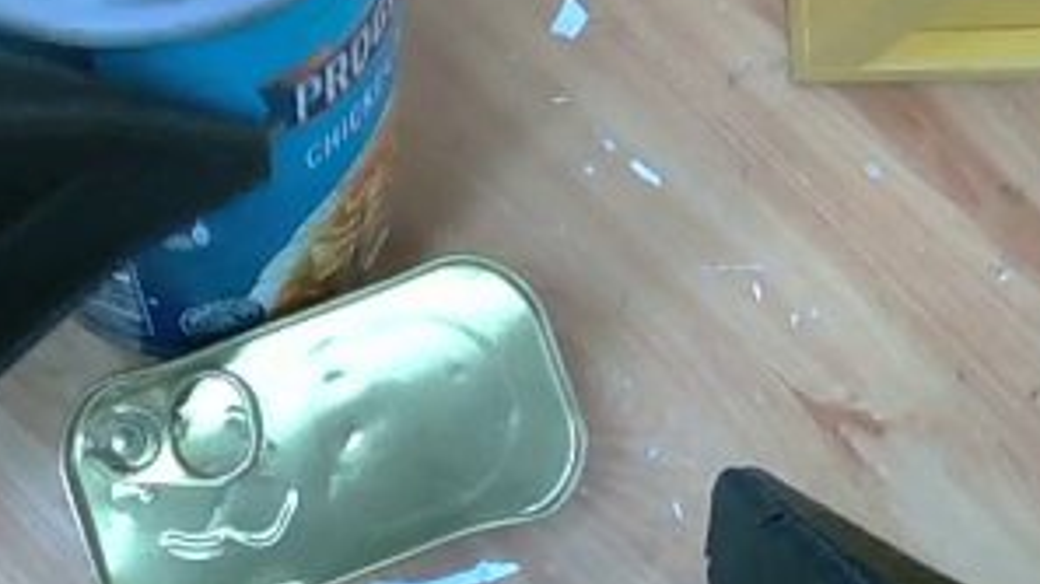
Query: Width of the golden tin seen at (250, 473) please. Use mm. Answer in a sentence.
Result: The golden tin seen at (250, 473) has a width of 54 mm.
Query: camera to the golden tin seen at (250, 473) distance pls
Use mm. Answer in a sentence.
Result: The range from the camera to the golden tin seen at (250, 473) is 270 mm.
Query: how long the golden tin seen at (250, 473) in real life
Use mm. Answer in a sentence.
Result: From one end to the other, the golden tin seen at (250, 473) is roughly 100 mm.
